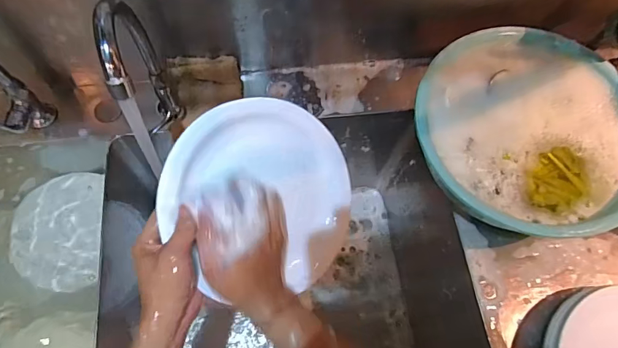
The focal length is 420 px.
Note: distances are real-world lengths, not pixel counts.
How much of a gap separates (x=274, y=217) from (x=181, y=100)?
33.2cm

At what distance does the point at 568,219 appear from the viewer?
542 mm

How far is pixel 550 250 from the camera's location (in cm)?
61.6

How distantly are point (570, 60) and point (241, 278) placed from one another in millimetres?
577

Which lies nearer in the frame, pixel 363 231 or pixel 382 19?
pixel 382 19

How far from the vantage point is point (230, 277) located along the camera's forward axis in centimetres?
41.3

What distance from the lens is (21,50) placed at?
61.4 centimetres

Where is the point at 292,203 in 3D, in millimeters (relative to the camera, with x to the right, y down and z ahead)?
(-20, 36, 511)

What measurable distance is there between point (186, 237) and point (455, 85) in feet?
1.391

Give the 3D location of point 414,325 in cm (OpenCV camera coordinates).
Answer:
(22.2, 31.8, 88.3)

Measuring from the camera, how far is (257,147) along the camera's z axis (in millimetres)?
481

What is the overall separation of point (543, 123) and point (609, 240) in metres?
0.206

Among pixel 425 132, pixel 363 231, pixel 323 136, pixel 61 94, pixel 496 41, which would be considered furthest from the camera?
pixel 363 231

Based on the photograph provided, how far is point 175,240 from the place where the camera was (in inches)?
16.10

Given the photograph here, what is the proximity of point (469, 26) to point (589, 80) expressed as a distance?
8.30 inches

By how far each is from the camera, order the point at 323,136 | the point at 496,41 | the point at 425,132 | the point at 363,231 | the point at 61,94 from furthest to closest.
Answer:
the point at 363,231
the point at 61,94
the point at 496,41
the point at 425,132
the point at 323,136

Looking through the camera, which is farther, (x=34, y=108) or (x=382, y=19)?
(x=382, y=19)

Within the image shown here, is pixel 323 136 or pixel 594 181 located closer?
pixel 323 136

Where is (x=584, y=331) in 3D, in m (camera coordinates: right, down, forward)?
(0.383, 0.219, 0.584)

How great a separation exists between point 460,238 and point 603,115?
262 mm

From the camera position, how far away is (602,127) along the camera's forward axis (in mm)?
584

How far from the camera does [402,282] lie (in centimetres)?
93.4

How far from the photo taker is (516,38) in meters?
0.632
